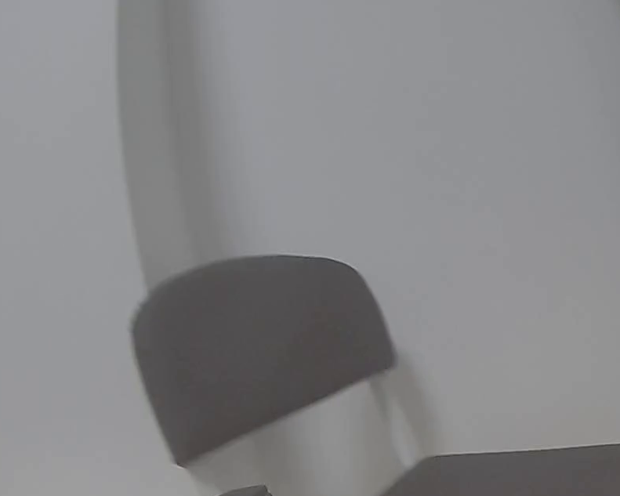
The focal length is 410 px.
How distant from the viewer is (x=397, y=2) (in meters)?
0.875

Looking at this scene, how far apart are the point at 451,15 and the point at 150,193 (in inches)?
29.96

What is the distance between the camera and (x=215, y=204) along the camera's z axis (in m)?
0.825

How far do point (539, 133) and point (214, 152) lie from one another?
70.9cm

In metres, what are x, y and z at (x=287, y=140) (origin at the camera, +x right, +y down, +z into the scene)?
(-0.051, -0.215, 0.836)

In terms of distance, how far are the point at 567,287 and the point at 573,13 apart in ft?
2.512

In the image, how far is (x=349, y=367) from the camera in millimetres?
571

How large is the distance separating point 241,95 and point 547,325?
2.676 feet

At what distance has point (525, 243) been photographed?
78.8cm

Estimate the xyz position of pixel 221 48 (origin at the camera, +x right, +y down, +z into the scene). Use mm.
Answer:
(-208, -423, 870)

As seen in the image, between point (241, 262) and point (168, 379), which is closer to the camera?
point (168, 379)

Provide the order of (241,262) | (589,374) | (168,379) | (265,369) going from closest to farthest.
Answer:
(168,379)
(265,369)
(241,262)
(589,374)

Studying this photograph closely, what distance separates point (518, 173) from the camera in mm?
810

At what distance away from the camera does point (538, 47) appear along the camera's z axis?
85.2 centimetres

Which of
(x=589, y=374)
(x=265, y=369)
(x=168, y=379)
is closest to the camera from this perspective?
(x=168, y=379)

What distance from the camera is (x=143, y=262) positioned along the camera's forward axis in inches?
21.19

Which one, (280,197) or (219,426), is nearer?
(219,426)

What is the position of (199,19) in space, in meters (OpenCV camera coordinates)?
(-0.270, -0.501, 0.885)

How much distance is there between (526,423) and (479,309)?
0.282 metres

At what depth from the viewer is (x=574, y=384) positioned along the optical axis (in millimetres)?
737

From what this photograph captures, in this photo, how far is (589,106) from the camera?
0.827 metres

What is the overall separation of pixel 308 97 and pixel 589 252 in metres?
0.715

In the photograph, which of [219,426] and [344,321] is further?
[344,321]
